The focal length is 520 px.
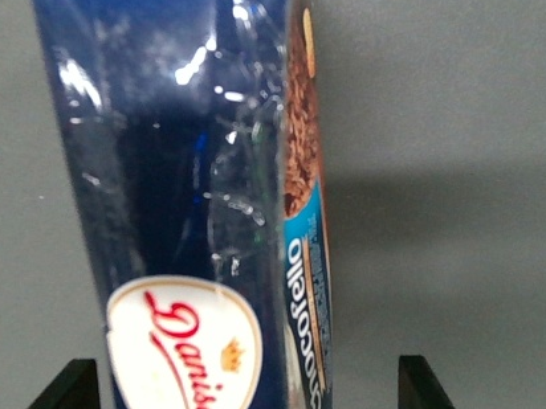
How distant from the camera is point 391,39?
189mm

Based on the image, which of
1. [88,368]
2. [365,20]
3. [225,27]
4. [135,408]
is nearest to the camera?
[225,27]

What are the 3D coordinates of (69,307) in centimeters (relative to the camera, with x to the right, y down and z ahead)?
(-9.0, 4.6, 22.9)

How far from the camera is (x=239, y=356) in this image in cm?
9.6

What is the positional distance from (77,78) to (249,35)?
30 millimetres

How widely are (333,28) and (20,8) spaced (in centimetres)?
12.1

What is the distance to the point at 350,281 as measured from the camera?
0.215m

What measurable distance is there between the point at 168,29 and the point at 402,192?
14.2cm

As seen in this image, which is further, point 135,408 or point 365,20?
point 365,20

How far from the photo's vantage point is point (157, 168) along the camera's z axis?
8.8 cm

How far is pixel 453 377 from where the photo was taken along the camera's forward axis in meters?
0.223

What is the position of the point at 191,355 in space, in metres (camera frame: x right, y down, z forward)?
(-0.015, 0.028, 0.096)

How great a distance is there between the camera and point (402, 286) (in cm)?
21.4

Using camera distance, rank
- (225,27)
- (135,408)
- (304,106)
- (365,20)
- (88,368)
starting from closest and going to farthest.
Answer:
(225,27) < (135,408) < (304,106) < (88,368) < (365,20)

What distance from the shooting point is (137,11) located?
0.082m

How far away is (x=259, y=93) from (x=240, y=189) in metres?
0.017

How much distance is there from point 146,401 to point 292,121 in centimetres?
6.1

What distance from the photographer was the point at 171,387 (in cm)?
9.9

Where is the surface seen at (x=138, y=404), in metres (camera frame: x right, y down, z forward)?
(-0.026, 0.039, 0.101)

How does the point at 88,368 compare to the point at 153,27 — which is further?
the point at 88,368

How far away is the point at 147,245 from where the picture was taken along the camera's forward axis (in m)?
0.092
